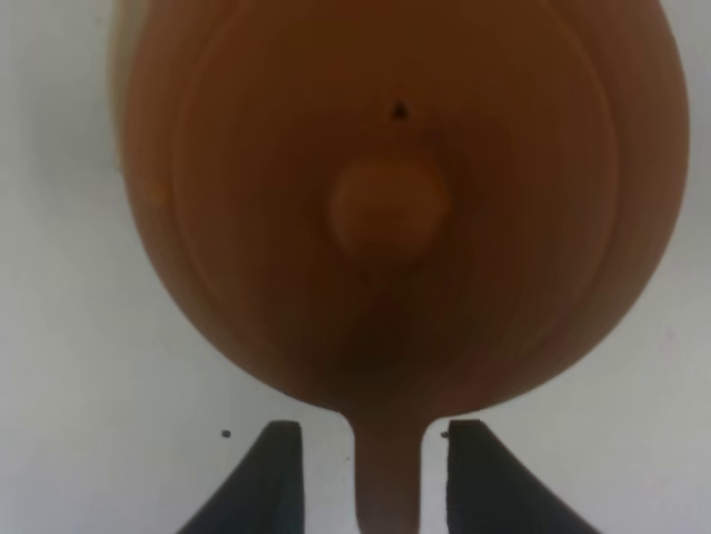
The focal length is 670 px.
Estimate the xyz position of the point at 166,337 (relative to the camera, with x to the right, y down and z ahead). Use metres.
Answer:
(-0.054, 0.021, 0.196)

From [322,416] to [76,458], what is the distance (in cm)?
8.0

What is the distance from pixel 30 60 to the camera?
0.172m

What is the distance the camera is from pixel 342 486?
0.208m

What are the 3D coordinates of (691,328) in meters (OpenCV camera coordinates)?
(0.089, 0.017, 0.181)

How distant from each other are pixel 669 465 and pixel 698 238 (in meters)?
0.069

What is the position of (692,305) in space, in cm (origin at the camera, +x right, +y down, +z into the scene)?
(8.8, 1.1, 17.8)

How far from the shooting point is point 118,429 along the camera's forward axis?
0.208 m

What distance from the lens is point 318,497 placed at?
0.211m

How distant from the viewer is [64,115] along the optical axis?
6.94 inches

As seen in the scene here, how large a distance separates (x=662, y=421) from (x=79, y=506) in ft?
0.592

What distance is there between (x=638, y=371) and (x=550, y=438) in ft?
0.103

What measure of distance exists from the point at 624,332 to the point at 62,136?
0.157 meters

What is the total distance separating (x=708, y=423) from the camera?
0.623ft

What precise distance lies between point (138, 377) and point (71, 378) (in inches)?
0.81

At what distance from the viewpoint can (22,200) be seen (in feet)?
0.609

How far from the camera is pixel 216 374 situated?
0.652ft

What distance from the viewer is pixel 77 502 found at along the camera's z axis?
21.9 cm
